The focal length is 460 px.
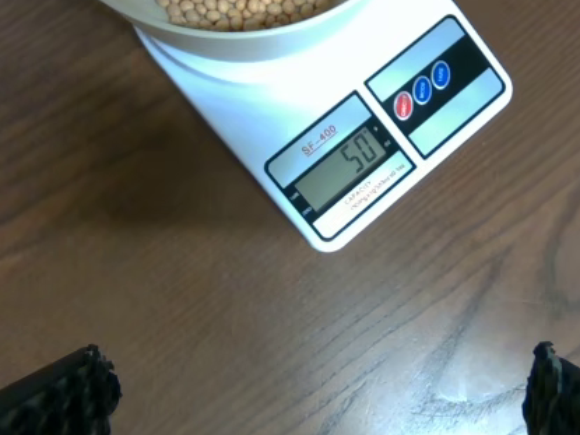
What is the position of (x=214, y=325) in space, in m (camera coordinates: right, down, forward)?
(-0.042, 0.061, 0.260)

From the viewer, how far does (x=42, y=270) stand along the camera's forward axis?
26.4 centimetres

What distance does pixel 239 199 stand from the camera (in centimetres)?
26.7

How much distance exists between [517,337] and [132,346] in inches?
8.74

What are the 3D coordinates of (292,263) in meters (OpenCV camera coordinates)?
(0.002, 0.027, 0.263)

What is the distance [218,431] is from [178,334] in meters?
0.058

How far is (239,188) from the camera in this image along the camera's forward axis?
0.267 meters

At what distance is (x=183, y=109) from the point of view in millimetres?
272

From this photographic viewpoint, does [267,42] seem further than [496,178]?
No

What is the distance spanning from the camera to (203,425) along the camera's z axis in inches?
10.02

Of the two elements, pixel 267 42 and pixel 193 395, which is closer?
pixel 267 42

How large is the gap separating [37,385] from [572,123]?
11.93 inches

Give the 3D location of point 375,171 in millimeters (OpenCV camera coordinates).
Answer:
(48, -26, 251)

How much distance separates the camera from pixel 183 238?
26.5 centimetres

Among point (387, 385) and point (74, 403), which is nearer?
point (74, 403)

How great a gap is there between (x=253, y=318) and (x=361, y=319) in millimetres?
61

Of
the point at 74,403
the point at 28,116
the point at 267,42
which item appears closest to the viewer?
the point at 74,403

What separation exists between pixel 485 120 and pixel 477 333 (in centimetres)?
12.4

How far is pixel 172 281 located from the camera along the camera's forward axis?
0.262m

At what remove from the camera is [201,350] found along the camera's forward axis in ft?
0.848

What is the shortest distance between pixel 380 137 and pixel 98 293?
0.592 feet

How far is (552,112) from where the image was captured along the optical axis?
27.0 cm

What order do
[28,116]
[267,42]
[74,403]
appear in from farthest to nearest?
[28,116], [267,42], [74,403]
